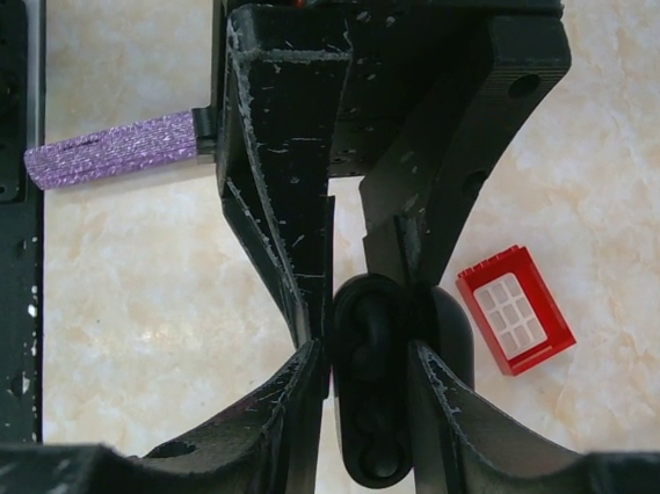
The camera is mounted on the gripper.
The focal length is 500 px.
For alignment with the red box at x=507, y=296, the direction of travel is right.
